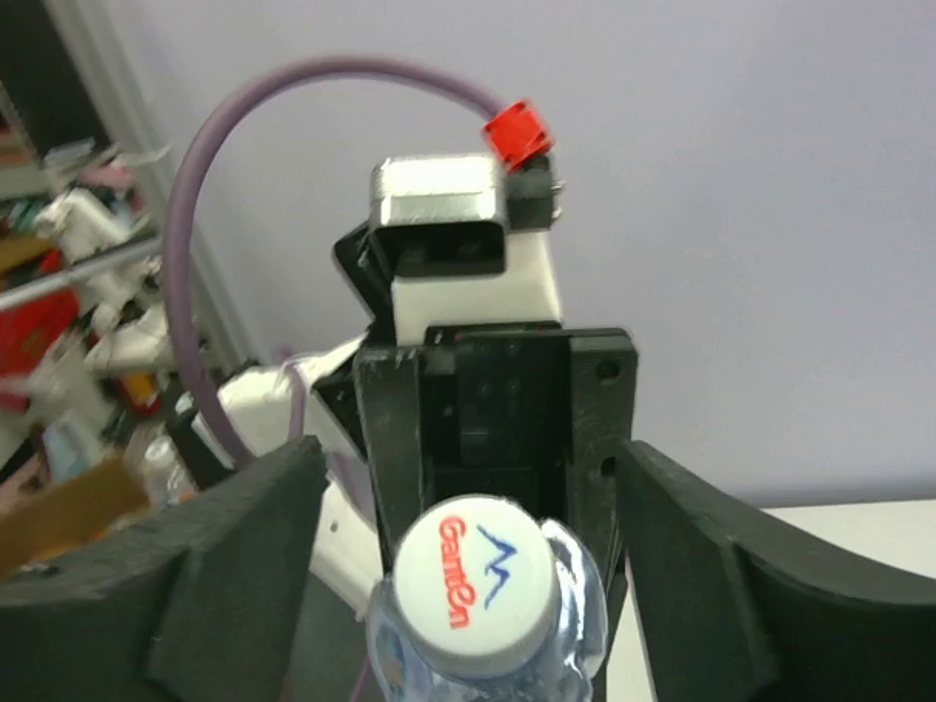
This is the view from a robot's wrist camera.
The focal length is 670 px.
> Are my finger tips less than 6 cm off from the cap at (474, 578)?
Yes
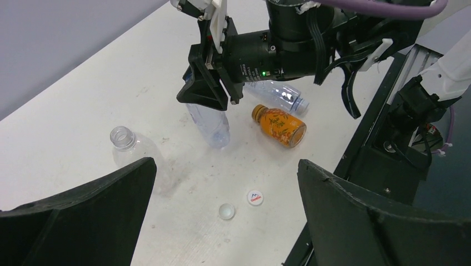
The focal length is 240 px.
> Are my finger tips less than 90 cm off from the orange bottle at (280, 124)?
Yes
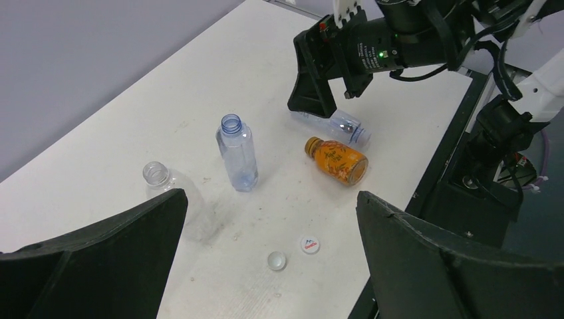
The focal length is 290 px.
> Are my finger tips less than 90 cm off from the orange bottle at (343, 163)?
Yes
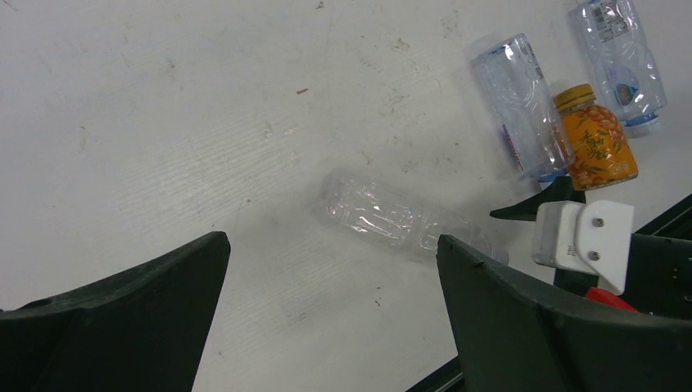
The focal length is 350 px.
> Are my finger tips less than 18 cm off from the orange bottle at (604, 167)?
No
